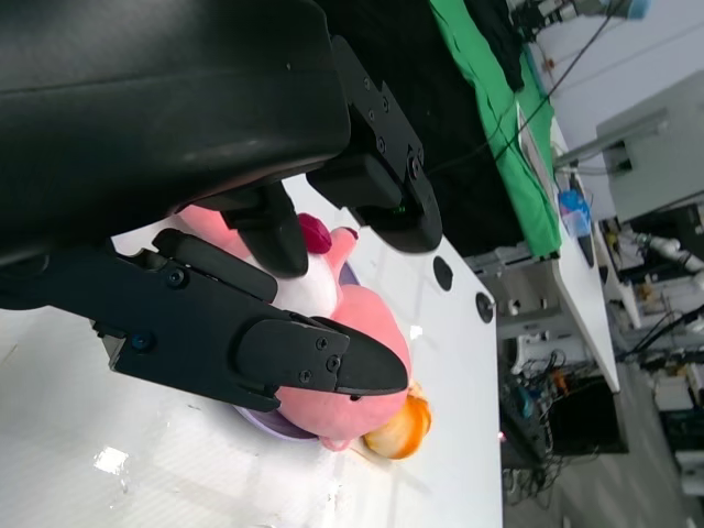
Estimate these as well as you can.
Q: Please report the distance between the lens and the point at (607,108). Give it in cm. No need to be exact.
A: 191
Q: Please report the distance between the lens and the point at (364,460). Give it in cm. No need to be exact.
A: 43
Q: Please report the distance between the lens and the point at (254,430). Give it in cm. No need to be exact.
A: 34
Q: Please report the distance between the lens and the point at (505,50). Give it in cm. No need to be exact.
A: 108
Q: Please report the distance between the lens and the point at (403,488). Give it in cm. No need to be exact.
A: 47
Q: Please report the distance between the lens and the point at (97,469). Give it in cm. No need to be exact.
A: 25
